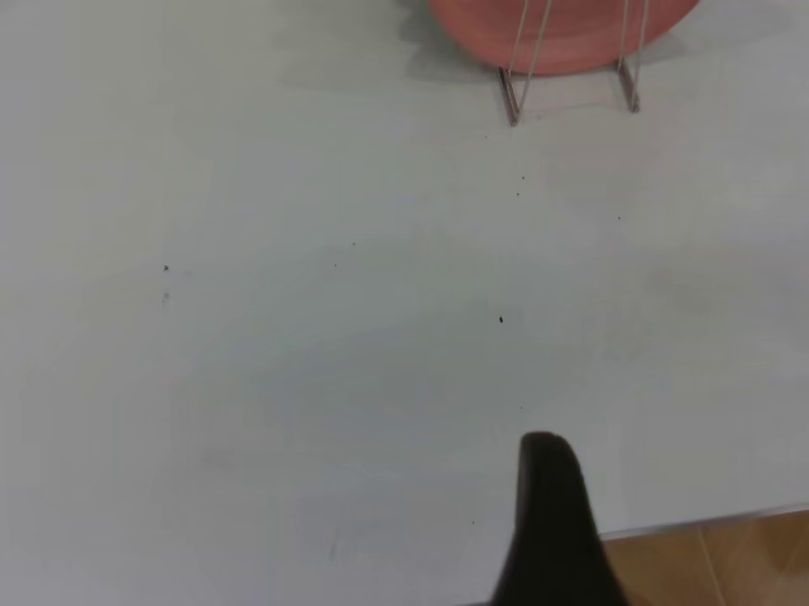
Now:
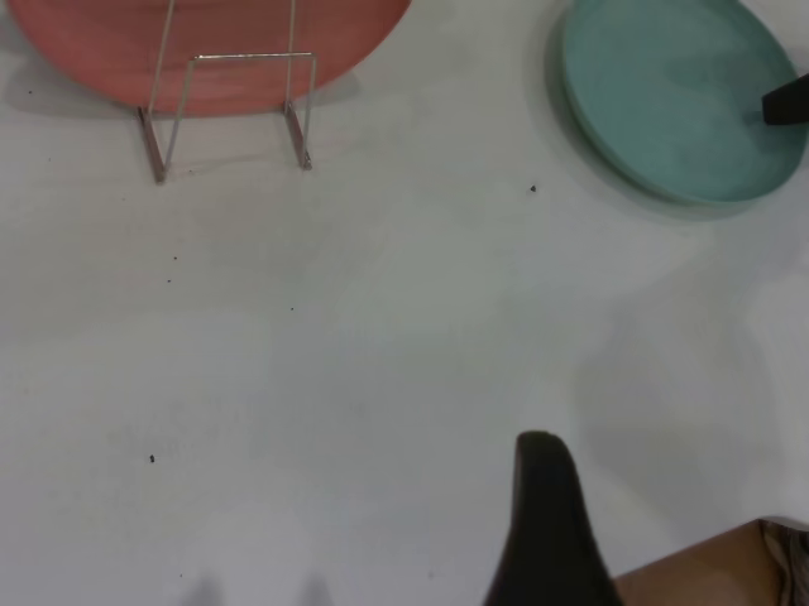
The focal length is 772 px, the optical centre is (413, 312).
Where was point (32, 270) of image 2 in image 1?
[419, 184]
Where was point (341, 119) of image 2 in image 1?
[668, 73]
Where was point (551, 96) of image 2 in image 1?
out of view
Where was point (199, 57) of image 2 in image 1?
[550, 24]
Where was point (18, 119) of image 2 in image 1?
[414, 84]
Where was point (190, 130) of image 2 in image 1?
[539, 87]
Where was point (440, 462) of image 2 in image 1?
[759, 352]
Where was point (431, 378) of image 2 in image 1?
[750, 280]
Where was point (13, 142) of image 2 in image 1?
[410, 99]
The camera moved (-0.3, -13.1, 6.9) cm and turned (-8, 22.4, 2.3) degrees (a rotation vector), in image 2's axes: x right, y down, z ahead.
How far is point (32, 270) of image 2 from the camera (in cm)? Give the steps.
Same point in image 1: (419, 184)
Lens distortion: small
Without the rotation = (419, 184) rotated by (8, -22.4, -2.3) degrees = (87, 60)
Shift in y = 60 − 270 = -210 px
Pixels from centre = 60 − 312 = -252 px
Depth = (focal length × move down − pixels from centre × move ahead) ÷ shift = (772 × (-13.1) − (-252) × 6.9) ÷ (-210) = (-10113.2 − (-1738.8)) ÷ (-210) = -8374.4 ÷ (-210) = 39.9 cm
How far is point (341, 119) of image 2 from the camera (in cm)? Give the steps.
Same point in image 1: (668, 73)
Lens distortion: small
Without the rotation = (668, 73) rotated by (8, -22.4, -2.3) degrees = (350, -42)
Shift in y = -42 − 119 = -161 px
Pixels from centre = -42 − 312 = -354 px
Depth = (focal length × move down − pixels from centre × move ahead) ÷ shift = (772 × (-13.1) − (-354) × 6.9) ÷ (-161) = (-10113.2 − (-2442.6)) ÷ (-161) = -7670.6 ÷ (-161) = 47.6 cm
